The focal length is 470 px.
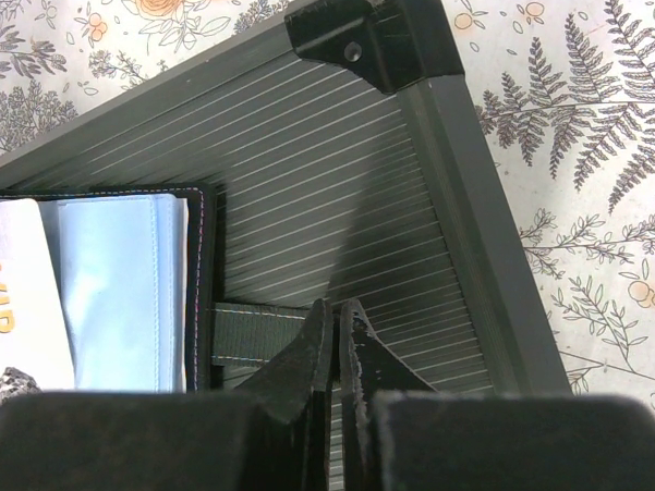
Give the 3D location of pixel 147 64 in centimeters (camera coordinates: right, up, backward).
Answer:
(-11.1, 11.2, -29.5)

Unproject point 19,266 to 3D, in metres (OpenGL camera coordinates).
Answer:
(-0.116, -0.008, -0.178)

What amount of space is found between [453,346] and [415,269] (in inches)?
1.04

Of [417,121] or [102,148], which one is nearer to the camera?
[417,121]

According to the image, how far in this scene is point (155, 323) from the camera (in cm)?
16.5

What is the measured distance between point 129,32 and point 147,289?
0.21m

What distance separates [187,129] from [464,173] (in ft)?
0.33

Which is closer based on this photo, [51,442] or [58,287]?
[51,442]

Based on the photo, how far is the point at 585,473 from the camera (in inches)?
1.16

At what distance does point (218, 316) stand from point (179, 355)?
0.062ft

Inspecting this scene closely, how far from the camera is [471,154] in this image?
14.4cm

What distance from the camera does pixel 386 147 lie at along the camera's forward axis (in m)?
0.15

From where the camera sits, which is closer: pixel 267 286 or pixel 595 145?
pixel 267 286

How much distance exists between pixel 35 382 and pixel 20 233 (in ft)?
0.19

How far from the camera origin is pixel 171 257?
0.16 m

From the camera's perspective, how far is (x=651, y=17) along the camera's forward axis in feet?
0.69

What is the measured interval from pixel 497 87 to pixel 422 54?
0.11 m

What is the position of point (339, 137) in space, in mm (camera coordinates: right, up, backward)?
(4, 35, -155)

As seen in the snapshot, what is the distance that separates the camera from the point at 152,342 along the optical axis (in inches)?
6.52

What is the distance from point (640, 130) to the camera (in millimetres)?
214

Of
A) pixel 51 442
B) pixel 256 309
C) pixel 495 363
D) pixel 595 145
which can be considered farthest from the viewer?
pixel 595 145

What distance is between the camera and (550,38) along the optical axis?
22.5 centimetres

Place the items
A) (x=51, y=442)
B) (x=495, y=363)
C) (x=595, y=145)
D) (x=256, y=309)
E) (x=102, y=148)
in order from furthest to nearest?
(x=595, y=145) > (x=102, y=148) > (x=256, y=309) > (x=495, y=363) > (x=51, y=442)
